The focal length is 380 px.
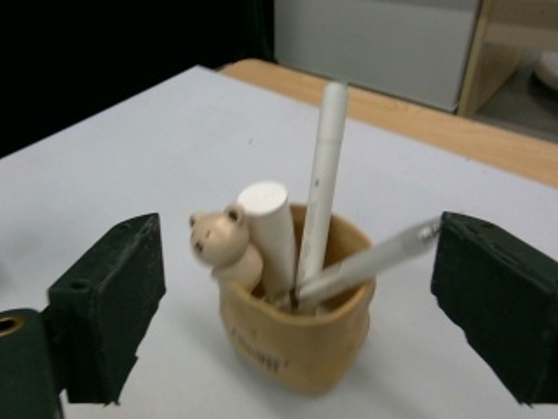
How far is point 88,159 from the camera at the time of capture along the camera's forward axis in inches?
16.03

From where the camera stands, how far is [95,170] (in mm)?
390

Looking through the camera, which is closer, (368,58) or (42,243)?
(42,243)

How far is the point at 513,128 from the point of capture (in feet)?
4.688

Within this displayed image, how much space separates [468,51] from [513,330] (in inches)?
57.53

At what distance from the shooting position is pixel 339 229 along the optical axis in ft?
0.644

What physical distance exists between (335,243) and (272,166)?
0.176 metres

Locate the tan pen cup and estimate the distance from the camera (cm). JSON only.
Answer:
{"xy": [297, 329], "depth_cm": 15.7}

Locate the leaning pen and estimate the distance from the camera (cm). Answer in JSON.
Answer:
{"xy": [367, 262], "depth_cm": 15.8}

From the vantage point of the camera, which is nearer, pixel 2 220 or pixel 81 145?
pixel 2 220

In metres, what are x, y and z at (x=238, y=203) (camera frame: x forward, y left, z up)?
(0.178, 0.019, 0.003)

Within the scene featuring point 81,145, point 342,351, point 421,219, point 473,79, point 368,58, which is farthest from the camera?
point 368,58

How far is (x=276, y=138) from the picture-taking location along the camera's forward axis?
0.399 m

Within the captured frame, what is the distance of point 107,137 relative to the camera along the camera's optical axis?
439 mm

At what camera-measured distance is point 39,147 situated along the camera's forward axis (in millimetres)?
438

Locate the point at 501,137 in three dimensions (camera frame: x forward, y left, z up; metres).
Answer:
(0.398, -0.229, 0.075)

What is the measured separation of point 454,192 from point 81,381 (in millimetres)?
308

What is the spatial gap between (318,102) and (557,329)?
0.455 m

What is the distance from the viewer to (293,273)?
0.199m
